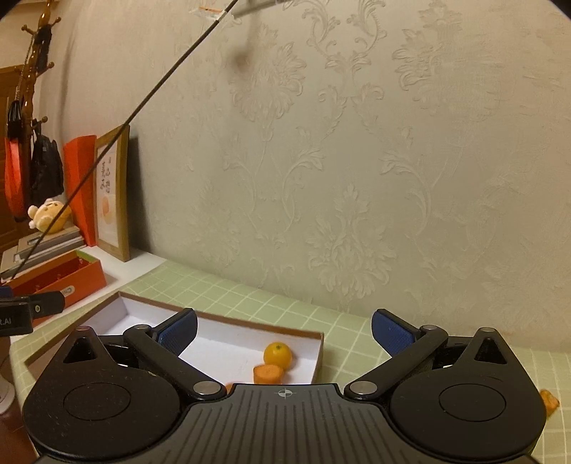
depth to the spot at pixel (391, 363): 7 cm.
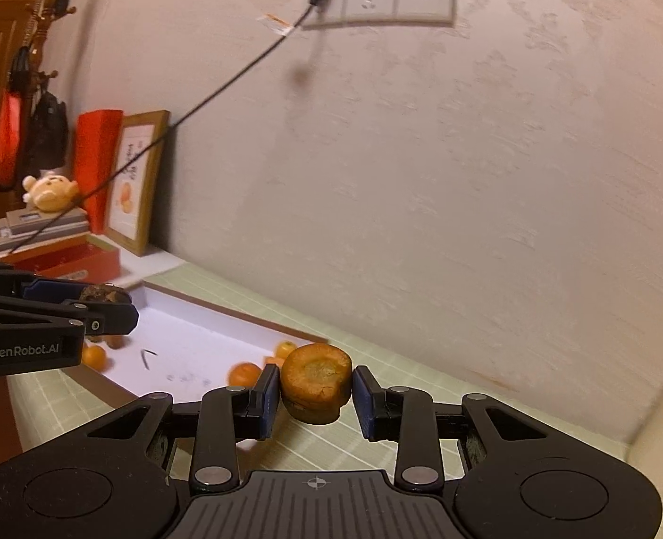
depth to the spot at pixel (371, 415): 10 cm.
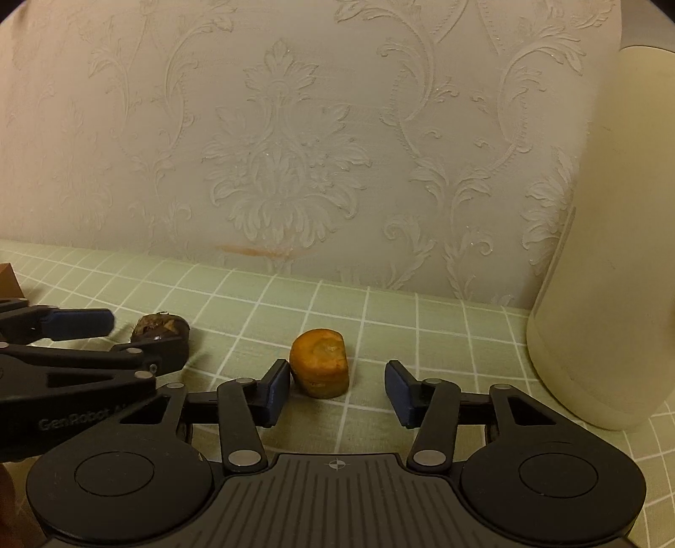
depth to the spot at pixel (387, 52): 17 cm.
